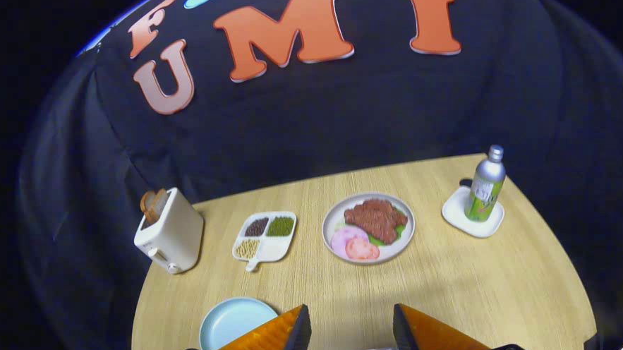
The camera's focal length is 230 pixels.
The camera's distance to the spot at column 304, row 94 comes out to 647 mm.
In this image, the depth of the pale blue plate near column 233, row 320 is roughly 363 mm.
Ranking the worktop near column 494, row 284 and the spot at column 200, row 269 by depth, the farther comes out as the spot at column 200, row 269.
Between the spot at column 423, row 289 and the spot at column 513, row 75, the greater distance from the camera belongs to the spot at column 513, row 75.
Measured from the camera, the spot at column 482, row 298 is 262 mm away.
